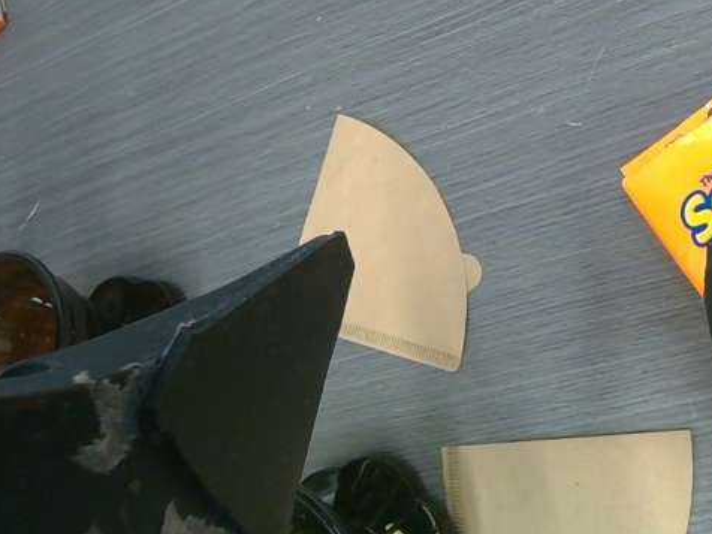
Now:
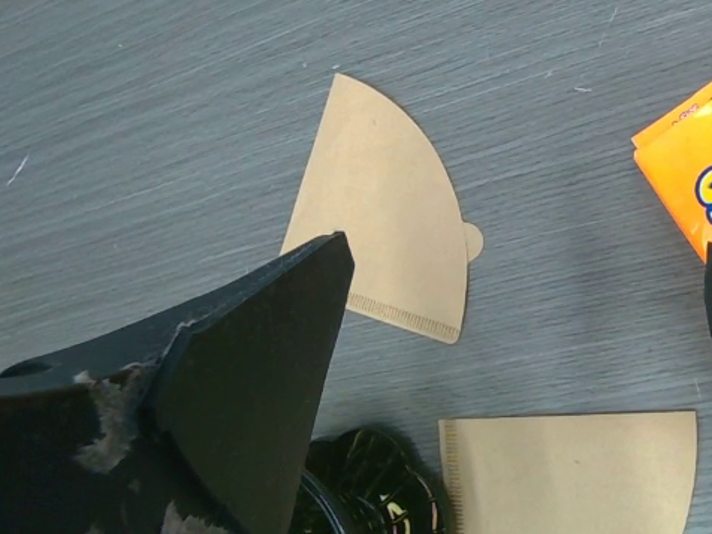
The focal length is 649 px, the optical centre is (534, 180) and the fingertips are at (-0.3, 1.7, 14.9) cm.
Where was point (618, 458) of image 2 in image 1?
[617, 478]
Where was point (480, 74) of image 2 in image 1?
[476, 111]
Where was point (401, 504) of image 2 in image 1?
[406, 532]
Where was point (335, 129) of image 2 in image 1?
[338, 167]
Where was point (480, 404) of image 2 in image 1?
[482, 430]
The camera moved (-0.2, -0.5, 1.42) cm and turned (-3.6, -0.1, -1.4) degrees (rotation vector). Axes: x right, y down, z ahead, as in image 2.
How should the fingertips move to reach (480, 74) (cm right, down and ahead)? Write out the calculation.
Match in image 1: (476, 111)
Lens distortion: small
Without the rotation = (476, 111) rotated by (3.6, 0.1, 1.4) degrees = (479, 68)
Parallax in y = 68 − 74 = -6 px, too small to triangulate
Estimated depth ≈ 32.9 cm
Right of the camera = (x − centre x) × depth ÷ focal length = (480 − 534) × 32.9 ÷ 649 = -2.7 cm
Down from the camera = (y − centre y) × depth ÷ focal length = (74 − 180) × 32.9 ÷ 649 = -5.4 cm
From the fingertips = (right, down, depth) − fingertips = (-2.7, -5.4, 32.9) − (-0.3, 1.7, 14.9) = (-2.4, -7.1, 18.0) cm
Between the fingers? no
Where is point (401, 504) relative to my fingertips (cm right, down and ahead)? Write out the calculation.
Match in image 1: (406, 532)
Lens distortion: small
Without the rotation = (406, 532) rotated by (3.6, 0.1, 1.4) degrees = (403, 478)
Parallax in y = 478 − 504 = -26 px
Pixels from centre = 478 − 180 = 298 px
Depth = (focal length × move down − pixels from centre × move ahead) ÷ parallax = (649 × (-0.5) − 298 × 1.42) ÷ (-26) = (-324.5 − 423.16) ÷ (-26) = -747.66 ÷ (-26) = 28.8 cm
Right of the camera ≈ -6.0 cm
Down from the camera ≈ 14.6 cm
From the fingertips = (right, down, depth) − fingertips = (-6.0, 14.6, 28.8) − (-0.3, 1.7, 14.9) = (-5.7, 12.9, 13.9) cm
Between the fingers? no
